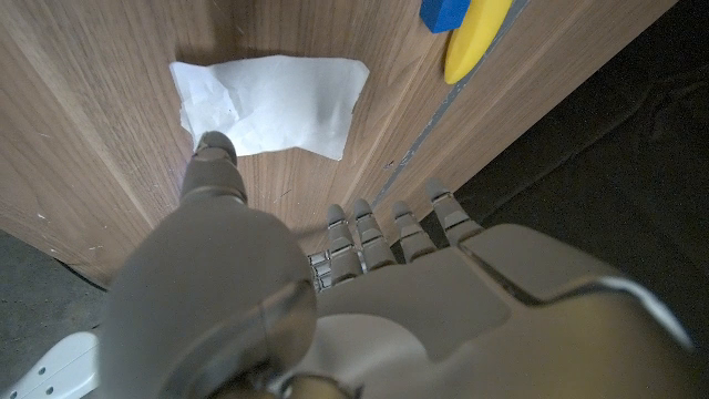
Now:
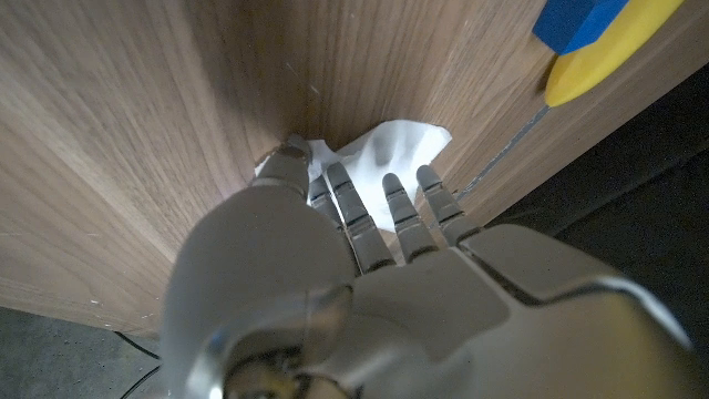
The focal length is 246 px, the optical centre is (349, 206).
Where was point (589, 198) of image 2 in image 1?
[515, 188]
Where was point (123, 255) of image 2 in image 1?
[73, 165]
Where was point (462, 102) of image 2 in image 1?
[375, 69]
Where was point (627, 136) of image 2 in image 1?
[544, 136]
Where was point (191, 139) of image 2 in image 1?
[135, 54]
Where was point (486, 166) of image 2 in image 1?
[415, 140]
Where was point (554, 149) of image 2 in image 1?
[477, 135]
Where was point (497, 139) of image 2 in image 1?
[418, 113]
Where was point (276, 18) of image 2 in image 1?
out of view
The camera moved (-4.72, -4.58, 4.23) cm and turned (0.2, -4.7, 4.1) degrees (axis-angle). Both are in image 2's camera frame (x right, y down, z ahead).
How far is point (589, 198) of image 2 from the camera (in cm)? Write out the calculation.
Same point in image 1: (515, 188)
Lens distortion: small
Without the rotation = (515, 188) rotated by (-0.2, 4.7, -4.1) degrees = (544, 174)
Shift in x = 544 - 589 = -45 px
Pixels from centre = 544 - 349 = 195 px
Depth = (focal length * move right - pixels from centre * move ahead) / shift = (246 * (-4.72) - 195 * 4.23) / (-45) = (-1161.12 - 824.85) / (-45) = -1985.97 / (-45) = 44.1 cm
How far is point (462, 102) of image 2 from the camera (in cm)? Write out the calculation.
Same point in image 1: (375, 69)
Lens distortion: small, but non-square pixels can throw off triangulation
Depth ~ 17.7 cm
